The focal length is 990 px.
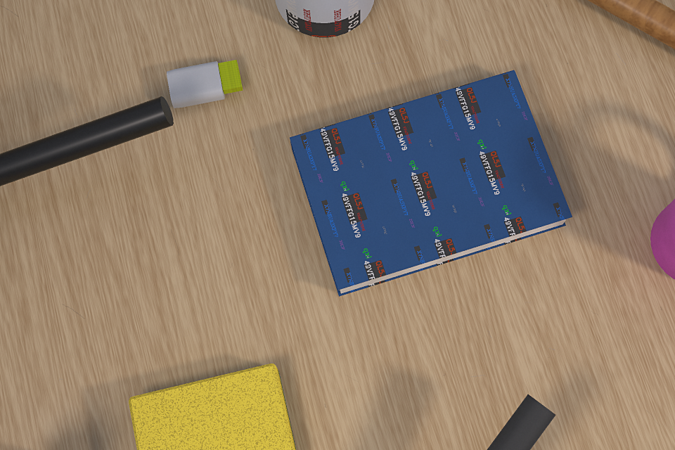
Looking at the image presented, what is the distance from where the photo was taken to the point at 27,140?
0.770 meters

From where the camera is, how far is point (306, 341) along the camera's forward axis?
72.4 centimetres

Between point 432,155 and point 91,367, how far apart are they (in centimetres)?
29.4

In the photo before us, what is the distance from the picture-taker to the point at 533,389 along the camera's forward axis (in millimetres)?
712

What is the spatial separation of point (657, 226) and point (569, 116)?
0.356ft

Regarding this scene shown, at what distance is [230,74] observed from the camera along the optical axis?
30.15 inches

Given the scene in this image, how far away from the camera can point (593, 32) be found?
0.785m

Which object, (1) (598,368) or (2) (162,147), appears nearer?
(1) (598,368)

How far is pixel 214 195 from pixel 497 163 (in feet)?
0.703

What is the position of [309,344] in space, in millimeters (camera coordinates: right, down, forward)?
(-21, 87, 723)

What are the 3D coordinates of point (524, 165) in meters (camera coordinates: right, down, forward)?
(0.138, -0.044, 0.731)

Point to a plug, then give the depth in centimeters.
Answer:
(203, 83), 76.2 centimeters

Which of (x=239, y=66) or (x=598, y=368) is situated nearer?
(x=598, y=368)

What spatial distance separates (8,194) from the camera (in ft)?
2.488

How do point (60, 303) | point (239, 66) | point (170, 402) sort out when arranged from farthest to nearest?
point (239, 66)
point (60, 303)
point (170, 402)

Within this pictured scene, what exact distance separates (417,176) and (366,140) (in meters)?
0.047

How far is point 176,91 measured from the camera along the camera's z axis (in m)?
0.760

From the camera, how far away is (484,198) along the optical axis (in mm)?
725
